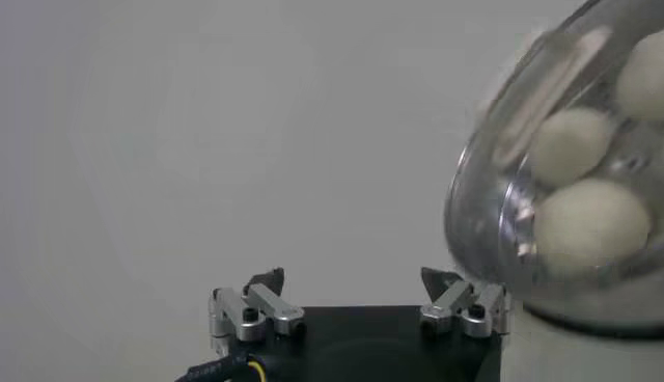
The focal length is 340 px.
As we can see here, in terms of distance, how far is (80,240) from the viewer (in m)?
0.622

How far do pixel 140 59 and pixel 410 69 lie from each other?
17.63 inches

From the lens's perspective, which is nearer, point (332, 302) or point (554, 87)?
point (554, 87)

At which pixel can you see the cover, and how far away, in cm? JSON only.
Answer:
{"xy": [488, 192], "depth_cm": 39.5}

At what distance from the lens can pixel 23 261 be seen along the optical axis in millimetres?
632

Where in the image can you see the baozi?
[586,223]

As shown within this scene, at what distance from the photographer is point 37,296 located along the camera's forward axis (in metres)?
0.645

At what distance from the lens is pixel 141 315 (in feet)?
2.126

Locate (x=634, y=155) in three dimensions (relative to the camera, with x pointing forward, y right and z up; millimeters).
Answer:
(278, 247, 32)

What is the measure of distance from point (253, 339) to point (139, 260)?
578mm

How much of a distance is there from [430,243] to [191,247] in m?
0.435

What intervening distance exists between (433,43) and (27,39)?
0.677 m

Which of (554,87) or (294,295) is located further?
(294,295)

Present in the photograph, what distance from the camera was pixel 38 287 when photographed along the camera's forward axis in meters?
0.641

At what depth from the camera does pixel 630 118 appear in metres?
0.292

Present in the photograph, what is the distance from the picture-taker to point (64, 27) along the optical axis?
0.563 metres

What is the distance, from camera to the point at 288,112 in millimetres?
569

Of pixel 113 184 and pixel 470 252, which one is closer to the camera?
pixel 470 252

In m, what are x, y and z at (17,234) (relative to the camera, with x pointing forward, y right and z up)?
(0.623, -0.587, -0.074)
